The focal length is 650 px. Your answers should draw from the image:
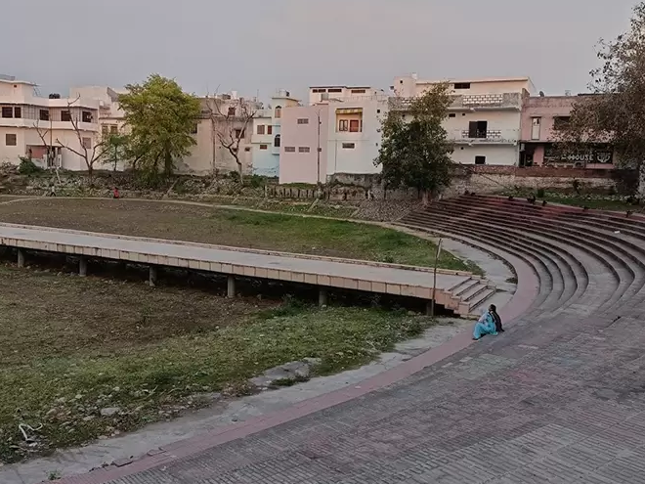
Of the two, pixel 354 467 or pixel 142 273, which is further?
pixel 142 273

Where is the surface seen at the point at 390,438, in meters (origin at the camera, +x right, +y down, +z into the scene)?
(0.75, 2.16, 7.15)

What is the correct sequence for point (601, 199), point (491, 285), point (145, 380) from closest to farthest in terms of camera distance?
1. point (145, 380)
2. point (491, 285)
3. point (601, 199)

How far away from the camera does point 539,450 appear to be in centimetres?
656

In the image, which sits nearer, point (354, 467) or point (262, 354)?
point (354, 467)

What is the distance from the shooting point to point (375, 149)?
42.6 m

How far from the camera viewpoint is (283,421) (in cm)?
827

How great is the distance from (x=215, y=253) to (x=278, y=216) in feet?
51.6

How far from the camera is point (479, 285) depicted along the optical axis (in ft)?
56.1

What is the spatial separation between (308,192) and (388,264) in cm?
2482

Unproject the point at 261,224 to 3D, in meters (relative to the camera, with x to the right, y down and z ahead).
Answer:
(-3.23, -0.94, 34.19)

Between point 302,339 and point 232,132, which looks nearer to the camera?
point 302,339

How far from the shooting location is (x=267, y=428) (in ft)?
26.3

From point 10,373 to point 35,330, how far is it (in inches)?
146

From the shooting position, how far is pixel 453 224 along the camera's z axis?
103 feet

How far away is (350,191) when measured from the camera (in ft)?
137

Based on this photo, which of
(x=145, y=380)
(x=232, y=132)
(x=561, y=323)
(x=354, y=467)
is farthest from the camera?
(x=232, y=132)

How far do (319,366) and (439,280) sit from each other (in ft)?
20.8

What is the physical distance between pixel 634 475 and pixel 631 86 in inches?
941

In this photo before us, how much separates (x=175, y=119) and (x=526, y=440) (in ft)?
147

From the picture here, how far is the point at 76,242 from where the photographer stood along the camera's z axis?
22.2 metres

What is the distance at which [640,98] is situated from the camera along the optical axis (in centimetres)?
2570

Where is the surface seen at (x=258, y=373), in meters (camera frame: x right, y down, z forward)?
(-1.06, 2.16, 10.73)
